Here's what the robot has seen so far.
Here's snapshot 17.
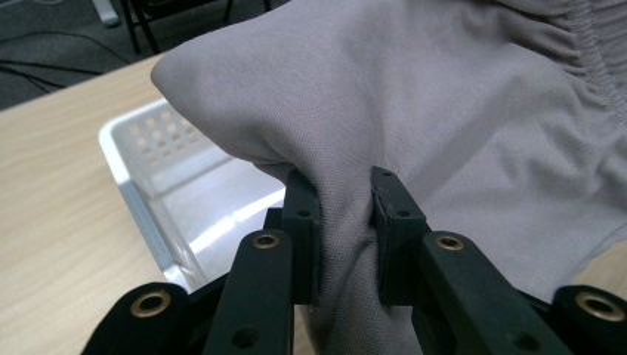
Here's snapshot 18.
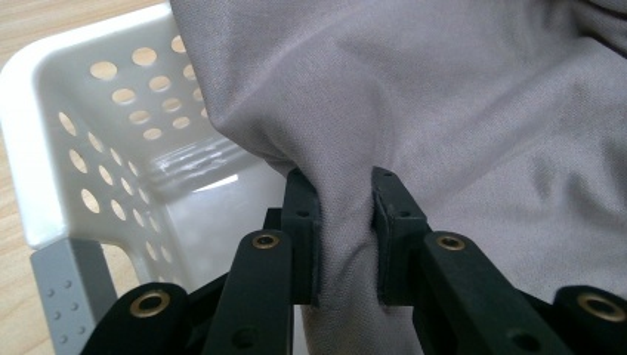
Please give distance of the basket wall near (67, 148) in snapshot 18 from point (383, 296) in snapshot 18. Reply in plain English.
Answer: About 0.106 metres.
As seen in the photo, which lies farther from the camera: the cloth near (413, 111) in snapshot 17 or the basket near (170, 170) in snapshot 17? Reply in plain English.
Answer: My answer is the basket.
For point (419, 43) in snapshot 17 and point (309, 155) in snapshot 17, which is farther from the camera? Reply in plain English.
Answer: Point (419, 43) in snapshot 17 is further away.
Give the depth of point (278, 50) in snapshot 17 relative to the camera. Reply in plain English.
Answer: About 0.100 metres from the camera.
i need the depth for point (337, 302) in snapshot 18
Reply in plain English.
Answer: 0.084 metres, roughly.
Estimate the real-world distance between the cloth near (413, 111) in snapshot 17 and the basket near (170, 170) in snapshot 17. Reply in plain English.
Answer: approx 0.290 metres
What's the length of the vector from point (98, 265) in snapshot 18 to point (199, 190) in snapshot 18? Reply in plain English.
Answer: I'd say 0.086 metres.
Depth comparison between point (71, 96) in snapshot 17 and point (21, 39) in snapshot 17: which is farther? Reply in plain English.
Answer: My answer is point (21, 39) in snapshot 17.
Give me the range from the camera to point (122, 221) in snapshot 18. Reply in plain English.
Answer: 0.116 metres or so.
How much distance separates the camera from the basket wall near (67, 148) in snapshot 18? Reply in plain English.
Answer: It's about 0.101 metres away.
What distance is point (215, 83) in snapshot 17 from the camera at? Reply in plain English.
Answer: Looks like 0.098 metres.
